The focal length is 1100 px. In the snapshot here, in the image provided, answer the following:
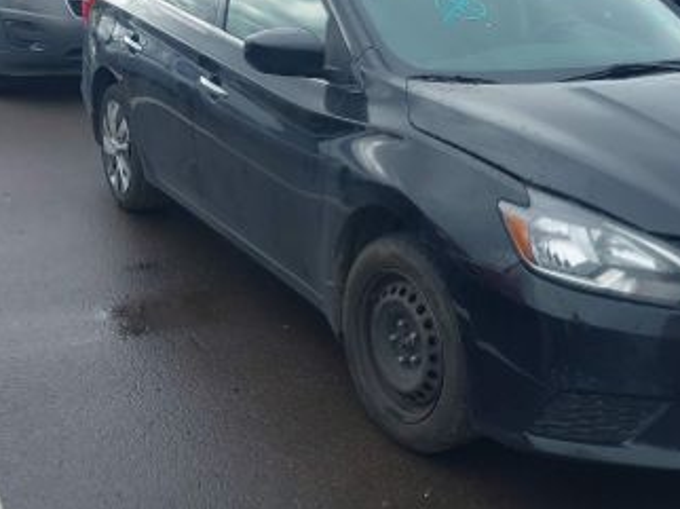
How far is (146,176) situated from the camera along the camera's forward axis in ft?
18.8

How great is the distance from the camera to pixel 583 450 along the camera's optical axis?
310 centimetres

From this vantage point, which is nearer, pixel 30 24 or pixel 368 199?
pixel 368 199

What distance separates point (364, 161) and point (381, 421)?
876 mm

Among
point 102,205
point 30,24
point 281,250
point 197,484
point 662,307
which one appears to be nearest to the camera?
point 662,307

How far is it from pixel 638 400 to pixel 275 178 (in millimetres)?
1790

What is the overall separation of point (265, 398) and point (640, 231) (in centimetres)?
170

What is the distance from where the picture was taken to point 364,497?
3.45 meters

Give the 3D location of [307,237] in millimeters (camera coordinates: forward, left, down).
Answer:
(4088, 117, -63)

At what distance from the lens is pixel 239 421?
3.98 m

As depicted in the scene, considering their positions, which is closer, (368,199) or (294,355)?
(368,199)

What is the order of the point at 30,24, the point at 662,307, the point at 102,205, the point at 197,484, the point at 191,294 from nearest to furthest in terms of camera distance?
the point at 662,307 → the point at 197,484 → the point at 191,294 → the point at 102,205 → the point at 30,24

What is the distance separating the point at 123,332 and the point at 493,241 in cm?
212

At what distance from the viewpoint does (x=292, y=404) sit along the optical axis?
13.4 feet

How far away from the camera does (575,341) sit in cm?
300

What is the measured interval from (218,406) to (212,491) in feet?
1.94

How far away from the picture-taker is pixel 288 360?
445cm

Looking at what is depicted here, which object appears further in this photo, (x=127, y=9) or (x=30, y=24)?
(x=30, y=24)

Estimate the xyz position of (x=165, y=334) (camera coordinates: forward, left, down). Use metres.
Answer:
(4.73, 0.72, 0.33)

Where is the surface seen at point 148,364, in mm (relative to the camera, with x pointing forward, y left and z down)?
(4448, 738, 426)

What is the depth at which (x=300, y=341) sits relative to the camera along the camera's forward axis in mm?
4622

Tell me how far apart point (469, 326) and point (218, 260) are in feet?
8.33

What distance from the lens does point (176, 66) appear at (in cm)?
507
